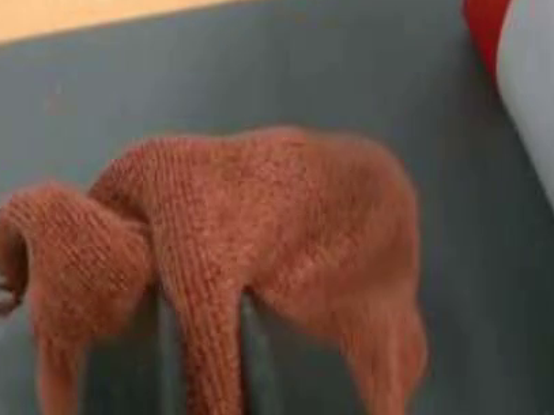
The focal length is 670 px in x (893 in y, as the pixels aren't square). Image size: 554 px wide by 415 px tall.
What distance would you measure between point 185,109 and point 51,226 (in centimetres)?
18.4

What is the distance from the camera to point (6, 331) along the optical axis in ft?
0.758

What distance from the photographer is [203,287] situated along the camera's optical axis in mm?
125

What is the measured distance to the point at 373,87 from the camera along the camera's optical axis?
0.320 metres

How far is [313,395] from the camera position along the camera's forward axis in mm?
105

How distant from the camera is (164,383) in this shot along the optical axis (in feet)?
0.337

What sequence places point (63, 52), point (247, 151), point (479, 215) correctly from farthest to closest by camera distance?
point (63, 52) → point (479, 215) → point (247, 151)

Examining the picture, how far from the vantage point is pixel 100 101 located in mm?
332

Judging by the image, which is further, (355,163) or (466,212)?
(466,212)

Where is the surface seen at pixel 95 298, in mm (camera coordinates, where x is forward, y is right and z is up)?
(134, -38, -14)

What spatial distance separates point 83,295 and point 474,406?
4.84 inches

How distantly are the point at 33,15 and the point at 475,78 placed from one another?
10.33 inches

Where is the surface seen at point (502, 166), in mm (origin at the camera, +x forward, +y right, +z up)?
(276, 84, 10)

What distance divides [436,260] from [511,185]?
0.043 meters

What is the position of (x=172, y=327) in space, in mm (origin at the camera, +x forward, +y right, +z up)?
(116, -19, -16)

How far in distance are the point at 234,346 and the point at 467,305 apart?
0.129m

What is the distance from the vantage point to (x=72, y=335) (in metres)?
0.136

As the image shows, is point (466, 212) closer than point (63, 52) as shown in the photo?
Yes

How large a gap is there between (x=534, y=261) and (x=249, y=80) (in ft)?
0.484

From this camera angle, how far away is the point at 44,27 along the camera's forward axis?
0.399m

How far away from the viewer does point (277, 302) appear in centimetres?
13.4

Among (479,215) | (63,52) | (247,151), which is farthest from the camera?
(63,52)
